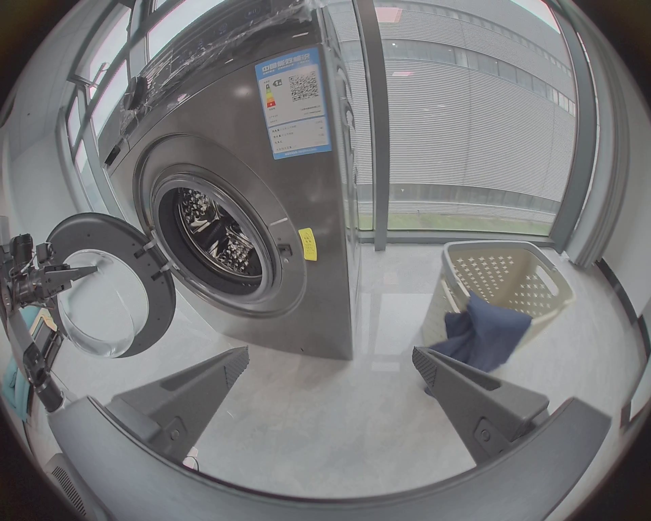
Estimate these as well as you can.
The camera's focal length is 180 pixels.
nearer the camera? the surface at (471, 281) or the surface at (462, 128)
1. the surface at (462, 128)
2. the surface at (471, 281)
2.
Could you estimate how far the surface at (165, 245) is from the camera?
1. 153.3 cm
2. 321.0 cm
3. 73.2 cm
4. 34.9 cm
4.
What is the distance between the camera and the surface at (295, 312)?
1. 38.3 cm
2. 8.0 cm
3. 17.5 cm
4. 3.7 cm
1.
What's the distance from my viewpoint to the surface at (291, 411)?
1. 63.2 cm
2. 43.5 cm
2.
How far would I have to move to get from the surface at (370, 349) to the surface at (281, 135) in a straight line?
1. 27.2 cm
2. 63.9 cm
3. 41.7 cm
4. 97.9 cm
2.
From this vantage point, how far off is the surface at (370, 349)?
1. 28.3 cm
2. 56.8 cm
2.
